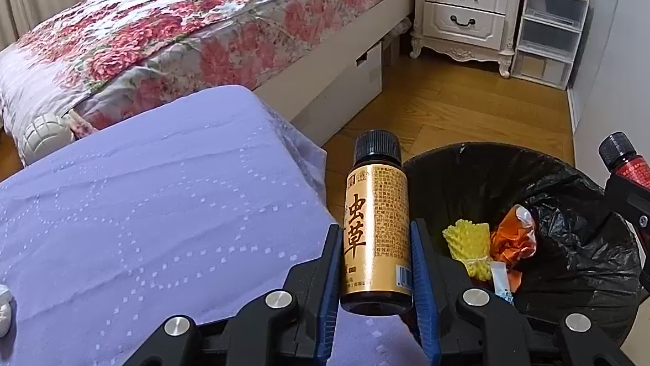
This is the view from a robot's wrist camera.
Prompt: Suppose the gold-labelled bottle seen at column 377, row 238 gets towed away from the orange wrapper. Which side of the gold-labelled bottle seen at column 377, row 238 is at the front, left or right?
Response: left

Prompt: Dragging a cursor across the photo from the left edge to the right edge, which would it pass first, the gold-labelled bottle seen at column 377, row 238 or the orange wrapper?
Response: the gold-labelled bottle

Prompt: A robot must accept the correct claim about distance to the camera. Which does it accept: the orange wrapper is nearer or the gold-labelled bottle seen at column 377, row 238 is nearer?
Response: the gold-labelled bottle is nearer

